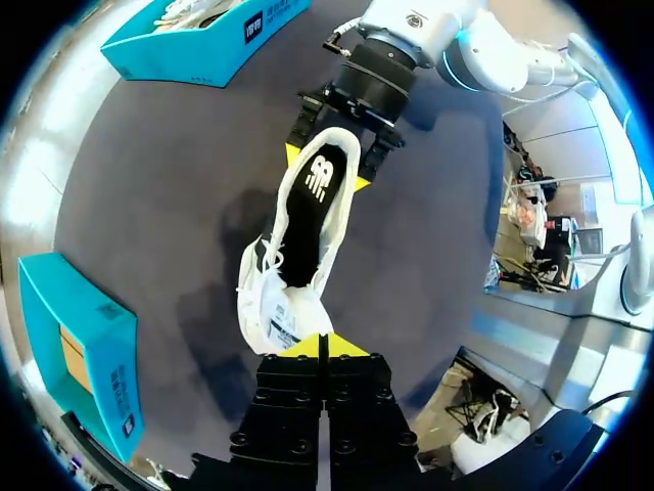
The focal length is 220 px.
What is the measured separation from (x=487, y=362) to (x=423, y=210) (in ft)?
2.177

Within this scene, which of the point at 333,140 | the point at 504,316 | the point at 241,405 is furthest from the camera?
the point at 504,316

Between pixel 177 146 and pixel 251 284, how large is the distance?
24.8cm

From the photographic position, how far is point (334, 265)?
1.037 ft

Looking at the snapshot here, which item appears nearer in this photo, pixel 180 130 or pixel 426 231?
pixel 180 130

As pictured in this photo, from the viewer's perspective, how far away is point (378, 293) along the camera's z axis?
1.101 feet

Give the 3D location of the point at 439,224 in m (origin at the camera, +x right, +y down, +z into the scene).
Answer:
(0.210, -0.048, 0.355)

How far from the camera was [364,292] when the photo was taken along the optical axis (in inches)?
12.98

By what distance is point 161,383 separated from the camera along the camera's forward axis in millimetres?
258

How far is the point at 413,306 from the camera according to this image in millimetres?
353

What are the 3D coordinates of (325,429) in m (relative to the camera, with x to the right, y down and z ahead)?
(0.001, 0.369, 0.335)

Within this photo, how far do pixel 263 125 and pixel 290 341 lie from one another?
1.001 feet

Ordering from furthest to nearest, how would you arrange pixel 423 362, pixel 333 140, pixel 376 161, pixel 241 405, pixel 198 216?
pixel 423 362 > pixel 241 405 > pixel 198 216 > pixel 376 161 > pixel 333 140

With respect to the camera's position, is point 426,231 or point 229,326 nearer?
point 229,326

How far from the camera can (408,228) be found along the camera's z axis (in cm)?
34.0

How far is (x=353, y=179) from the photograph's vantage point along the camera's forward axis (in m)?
0.219

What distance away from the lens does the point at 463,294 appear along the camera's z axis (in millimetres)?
382

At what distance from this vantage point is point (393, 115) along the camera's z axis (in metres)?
0.148

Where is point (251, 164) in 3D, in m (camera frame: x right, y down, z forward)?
(-0.105, -0.124, 0.281)

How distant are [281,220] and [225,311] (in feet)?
0.587

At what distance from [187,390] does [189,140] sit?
42.5cm

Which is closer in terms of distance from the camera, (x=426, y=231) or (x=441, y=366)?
(x=426, y=231)

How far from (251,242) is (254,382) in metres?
0.231
